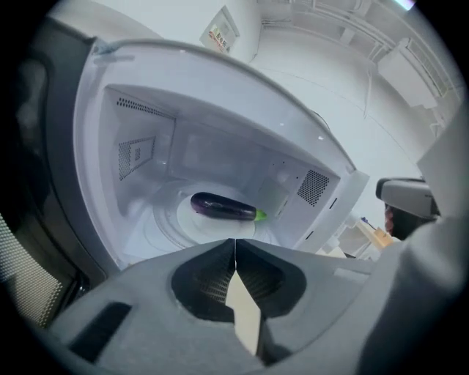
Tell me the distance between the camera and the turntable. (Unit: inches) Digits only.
6.6
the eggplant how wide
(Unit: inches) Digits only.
1.6
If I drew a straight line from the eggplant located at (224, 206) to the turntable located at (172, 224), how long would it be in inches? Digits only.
3.8
